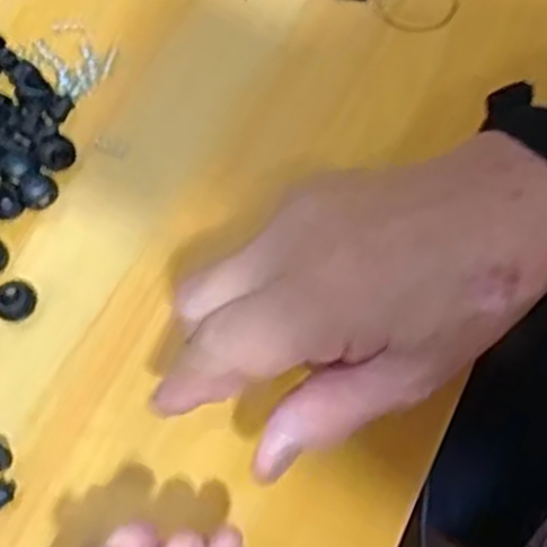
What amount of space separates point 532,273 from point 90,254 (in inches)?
8.23

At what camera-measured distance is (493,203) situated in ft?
0.891

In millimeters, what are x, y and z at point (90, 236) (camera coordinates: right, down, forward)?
(-83, -18, 401)

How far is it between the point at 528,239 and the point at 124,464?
19.1 centimetres

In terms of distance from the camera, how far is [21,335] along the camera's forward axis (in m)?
0.387

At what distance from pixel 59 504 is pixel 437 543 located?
0.243m

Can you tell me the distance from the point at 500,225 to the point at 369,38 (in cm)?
21.2

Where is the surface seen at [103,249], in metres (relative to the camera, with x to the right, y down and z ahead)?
(-0.076, -0.011, 0.397)

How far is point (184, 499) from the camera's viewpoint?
352 mm

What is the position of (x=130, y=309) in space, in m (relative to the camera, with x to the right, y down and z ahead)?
(-0.062, 0.015, 0.386)

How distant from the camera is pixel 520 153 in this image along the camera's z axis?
286 millimetres

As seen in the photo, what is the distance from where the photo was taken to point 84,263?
39.6cm

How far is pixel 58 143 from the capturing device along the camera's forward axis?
407 mm

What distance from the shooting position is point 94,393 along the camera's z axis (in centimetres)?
37.5

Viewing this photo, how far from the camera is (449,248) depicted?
0.261 m

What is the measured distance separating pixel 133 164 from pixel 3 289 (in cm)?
8.3

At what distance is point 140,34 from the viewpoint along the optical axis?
1.476 feet
